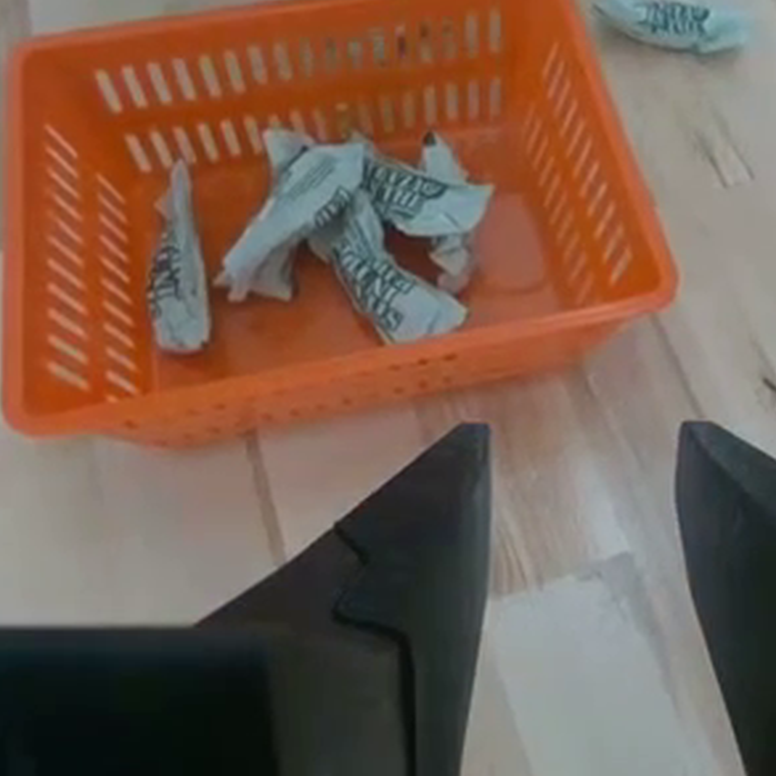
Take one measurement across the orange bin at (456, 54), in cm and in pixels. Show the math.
Actual span ≈ 15.2 cm
Edge pixels: (6, 256), (633, 164)
Span in pixels = √((633 − 6)² + (256 − 164)²) = 634 px
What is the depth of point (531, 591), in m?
0.226
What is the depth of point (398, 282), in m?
0.240
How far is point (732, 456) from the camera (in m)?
0.093
